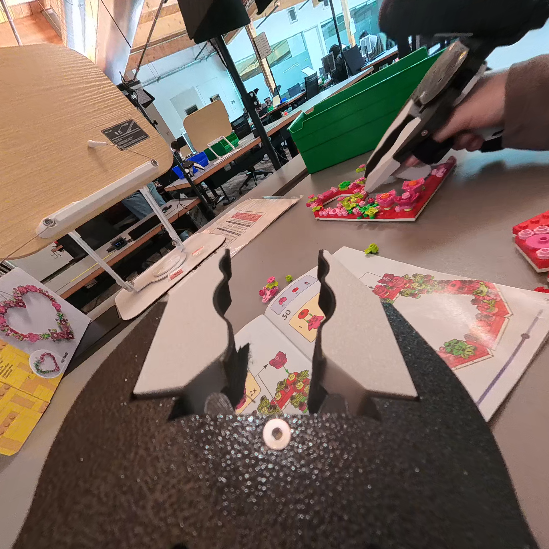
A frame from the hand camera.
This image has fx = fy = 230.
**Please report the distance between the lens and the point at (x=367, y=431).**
The point at (x=367, y=431) sits about 5 centimetres away.

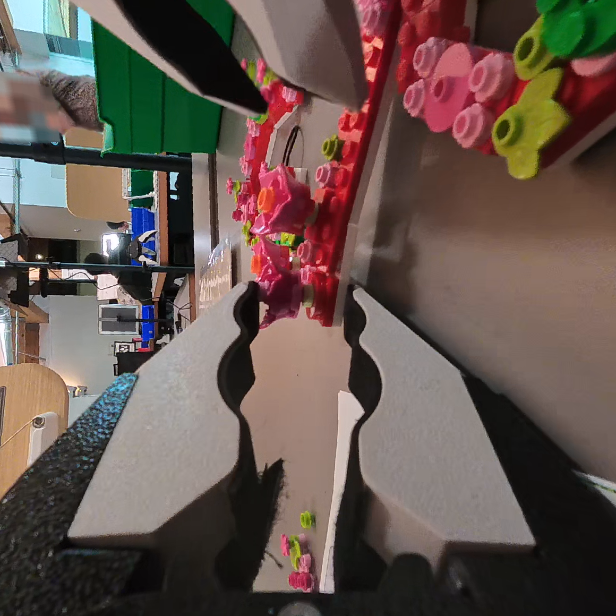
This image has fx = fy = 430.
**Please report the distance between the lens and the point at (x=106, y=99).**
The point at (x=106, y=99) sits about 35 centimetres away.

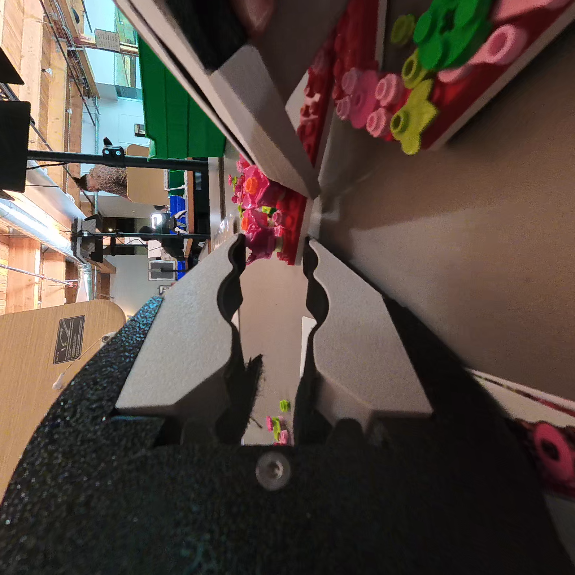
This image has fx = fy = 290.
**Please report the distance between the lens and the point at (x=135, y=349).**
The point at (x=135, y=349) sits about 7 centimetres away.

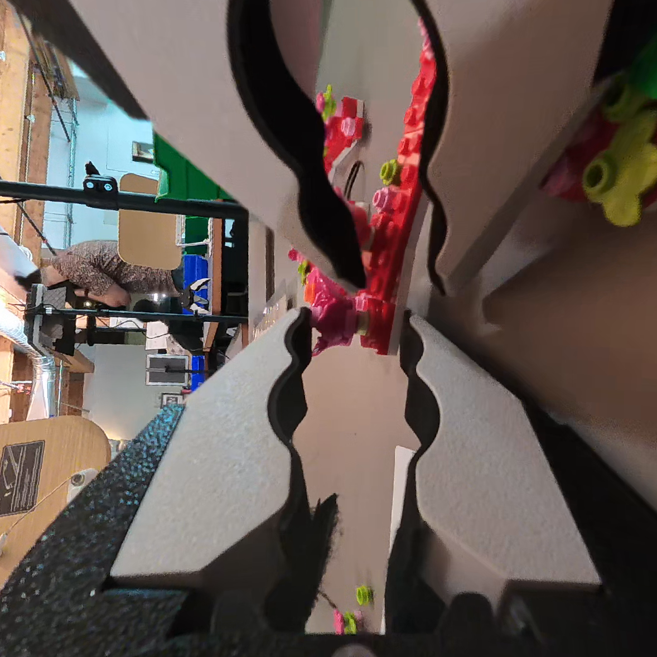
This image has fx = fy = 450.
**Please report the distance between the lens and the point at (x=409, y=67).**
The point at (x=409, y=67) sits about 17 centimetres away.

